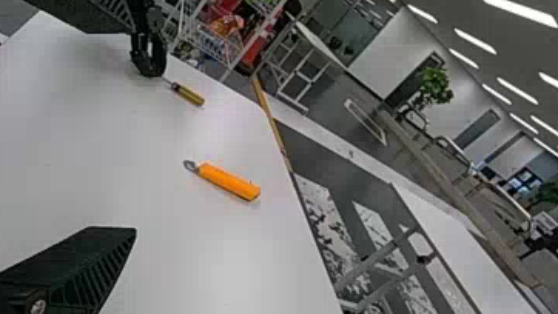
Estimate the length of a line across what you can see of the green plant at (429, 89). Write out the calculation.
Actual span ≈ 74.0 cm
Edge pixels: (424, 70), (434, 103)
Span in the image = sqrt((434 - 424)^2 + (103 - 70)^2) = 34 px
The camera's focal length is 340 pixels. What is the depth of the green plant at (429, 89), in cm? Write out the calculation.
Depth = focal length * actual span / span in the image = 340 * 74.0 / 34 = 740.0 cm
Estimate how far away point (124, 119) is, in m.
0.555
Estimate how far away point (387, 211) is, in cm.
336.6
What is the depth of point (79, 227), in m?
0.364
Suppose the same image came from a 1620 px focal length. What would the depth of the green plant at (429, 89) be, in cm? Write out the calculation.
Depth = focal length * actual span / span in the image = 1620 * 74.0 / 34 = 3525.9 cm
